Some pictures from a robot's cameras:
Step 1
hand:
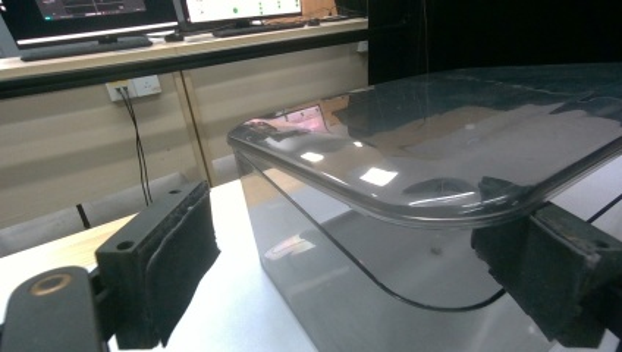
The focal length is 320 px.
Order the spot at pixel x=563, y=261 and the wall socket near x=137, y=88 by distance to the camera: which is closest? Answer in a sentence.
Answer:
Between the spot at pixel x=563, y=261 and the wall socket near x=137, y=88, the one closer to the camera is the spot at pixel x=563, y=261.
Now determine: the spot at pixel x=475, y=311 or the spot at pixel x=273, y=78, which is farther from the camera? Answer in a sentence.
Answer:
From the camera's viewpoint, the farther of the spot at pixel x=475, y=311 and the spot at pixel x=273, y=78 is the spot at pixel x=273, y=78.
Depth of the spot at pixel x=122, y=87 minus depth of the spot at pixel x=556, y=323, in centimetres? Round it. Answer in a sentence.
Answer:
Relative to the spot at pixel x=556, y=323, the spot at pixel x=122, y=87 is further back by 104 centimeters.
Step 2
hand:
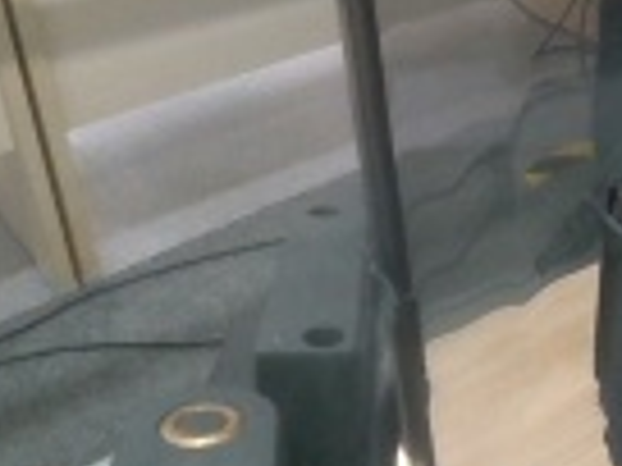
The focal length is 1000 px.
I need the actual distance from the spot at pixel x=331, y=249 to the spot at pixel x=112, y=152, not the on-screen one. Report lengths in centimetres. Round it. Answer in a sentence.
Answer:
Measured point to point, the spot at pixel x=331, y=249 and the spot at pixel x=112, y=152 are 170 centimeters apart.
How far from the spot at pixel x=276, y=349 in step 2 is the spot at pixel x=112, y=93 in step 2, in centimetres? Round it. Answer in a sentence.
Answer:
The segment joining the spot at pixel x=112, y=93 in step 2 and the spot at pixel x=276, y=349 in step 2 has a length of 133 centimeters.
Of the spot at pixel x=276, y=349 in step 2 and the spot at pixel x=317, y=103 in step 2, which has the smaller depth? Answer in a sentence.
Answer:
Comparing the spot at pixel x=276, y=349 in step 2 with the spot at pixel x=317, y=103 in step 2, the nearer to the camera is the spot at pixel x=276, y=349 in step 2.
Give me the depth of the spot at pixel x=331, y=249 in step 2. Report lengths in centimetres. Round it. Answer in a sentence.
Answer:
The range from the camera to the spot at pixel x=331, y=249 in step 2 is 10 centimeters.
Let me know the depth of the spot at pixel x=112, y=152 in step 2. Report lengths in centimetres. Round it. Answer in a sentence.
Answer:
The depth at the spot at pixel x=112, y=152 in step 2 is 176 centimeters.
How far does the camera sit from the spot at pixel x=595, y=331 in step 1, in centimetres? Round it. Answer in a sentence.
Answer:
The spot at pixel x=595, y=331 in step 1 is at a depth of 7 centimeters.
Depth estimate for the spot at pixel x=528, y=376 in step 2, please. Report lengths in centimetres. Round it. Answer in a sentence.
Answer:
Along the camera's viewing axis, the spot at pixel x=528, y=376 in step 2 is 12 centimeters out.
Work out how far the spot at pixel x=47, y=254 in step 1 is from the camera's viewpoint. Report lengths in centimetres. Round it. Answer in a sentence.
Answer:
The distance from the camera to the spot at pixel x=47, y=254 in step 1 is 30 centimeters.
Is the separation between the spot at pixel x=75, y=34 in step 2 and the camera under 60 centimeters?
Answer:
no
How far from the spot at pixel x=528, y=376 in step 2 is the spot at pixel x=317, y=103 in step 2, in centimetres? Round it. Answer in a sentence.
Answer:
The distance of the spot at pixel x=317, y=103 in step 2 from the spot at pixel x=528, y=376 in step 2 is about 176 centimeters.
